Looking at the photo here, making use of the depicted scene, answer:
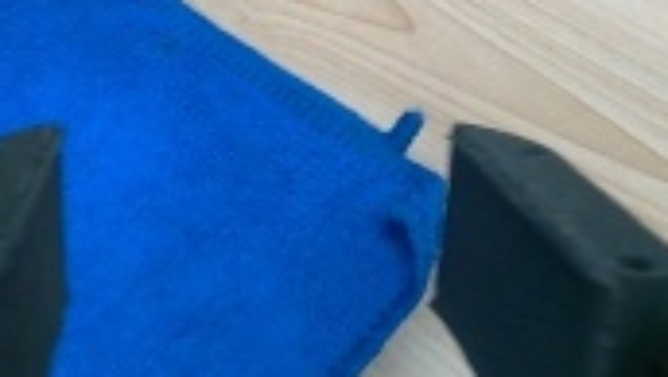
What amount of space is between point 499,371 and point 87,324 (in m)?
0.105

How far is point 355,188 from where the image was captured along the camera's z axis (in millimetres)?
186

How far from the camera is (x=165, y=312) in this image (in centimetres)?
17.3

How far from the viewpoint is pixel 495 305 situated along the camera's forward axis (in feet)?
0.289

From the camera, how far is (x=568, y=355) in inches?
3.06

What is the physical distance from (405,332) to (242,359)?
34mm

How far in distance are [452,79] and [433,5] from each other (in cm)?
2.3

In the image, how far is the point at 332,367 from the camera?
0.566ft

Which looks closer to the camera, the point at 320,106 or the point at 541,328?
the point at 541,328

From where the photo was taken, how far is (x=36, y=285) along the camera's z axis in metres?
0.086

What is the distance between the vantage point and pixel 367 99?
20.6 cm

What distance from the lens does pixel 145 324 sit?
0.171m

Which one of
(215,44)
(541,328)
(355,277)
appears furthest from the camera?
(215,44)

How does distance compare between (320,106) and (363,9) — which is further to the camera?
(363,9)

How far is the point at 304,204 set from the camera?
0.186 meters

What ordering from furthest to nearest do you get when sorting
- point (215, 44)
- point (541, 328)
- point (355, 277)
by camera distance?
point (215, 44) > point (355, 277) > point (541, 328)

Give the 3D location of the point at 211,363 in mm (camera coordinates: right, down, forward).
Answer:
(-25, 35, 169)

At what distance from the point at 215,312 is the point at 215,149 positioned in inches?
1.54

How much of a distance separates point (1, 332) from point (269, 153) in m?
0.121

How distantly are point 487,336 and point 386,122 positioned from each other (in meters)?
0.117

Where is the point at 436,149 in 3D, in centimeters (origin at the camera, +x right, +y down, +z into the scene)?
(2.3, -0.9, 20.1)

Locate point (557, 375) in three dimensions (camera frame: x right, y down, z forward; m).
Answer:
(0.019, 0.016, 0.080)

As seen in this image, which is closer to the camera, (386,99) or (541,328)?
(541,328)
